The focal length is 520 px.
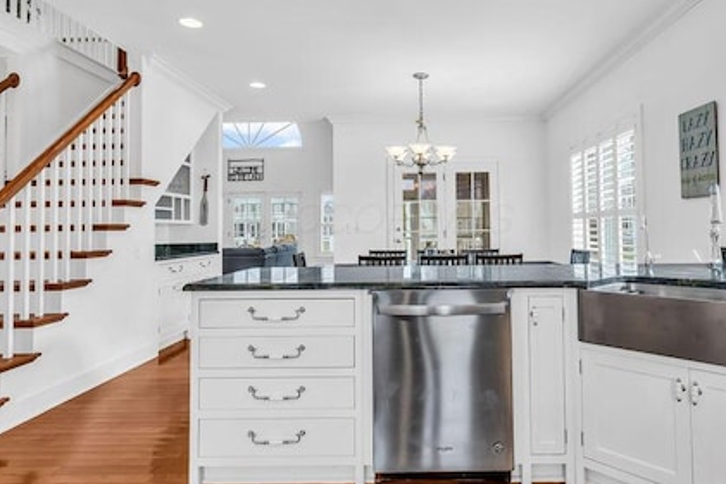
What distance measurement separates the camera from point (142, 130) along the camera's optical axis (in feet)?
15.0

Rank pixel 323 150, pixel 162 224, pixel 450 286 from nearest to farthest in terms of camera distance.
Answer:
pixel 450 286 < pixel 162 224 < pixel 323 150

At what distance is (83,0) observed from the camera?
3453mm

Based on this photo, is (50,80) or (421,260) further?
(50,80)

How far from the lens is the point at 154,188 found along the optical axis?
15.6 ft

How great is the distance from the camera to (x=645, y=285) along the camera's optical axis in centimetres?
211

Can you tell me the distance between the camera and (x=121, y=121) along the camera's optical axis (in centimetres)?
435

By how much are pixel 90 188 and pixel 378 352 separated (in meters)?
2.82

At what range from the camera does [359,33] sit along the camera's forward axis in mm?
3943

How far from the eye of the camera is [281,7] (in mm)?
3514

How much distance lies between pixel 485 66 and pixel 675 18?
1.72 metres

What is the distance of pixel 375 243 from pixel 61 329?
158 inches

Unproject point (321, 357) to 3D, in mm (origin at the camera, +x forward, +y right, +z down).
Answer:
(2219, -165, 480)

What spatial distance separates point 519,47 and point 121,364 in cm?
413

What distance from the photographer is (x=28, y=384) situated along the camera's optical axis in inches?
132

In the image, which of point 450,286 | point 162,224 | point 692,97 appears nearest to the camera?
point 450,286

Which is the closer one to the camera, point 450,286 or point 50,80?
point 450,286

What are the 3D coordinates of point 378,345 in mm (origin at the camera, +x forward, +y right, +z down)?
(2206, 73, 431)

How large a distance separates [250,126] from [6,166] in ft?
16.5

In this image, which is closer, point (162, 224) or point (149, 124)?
point (149, 124)

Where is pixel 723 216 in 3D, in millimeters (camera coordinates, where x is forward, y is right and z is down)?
(2892, 2126, -153)

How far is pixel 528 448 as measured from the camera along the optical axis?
220 centimetres

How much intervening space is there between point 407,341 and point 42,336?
2.54 meters
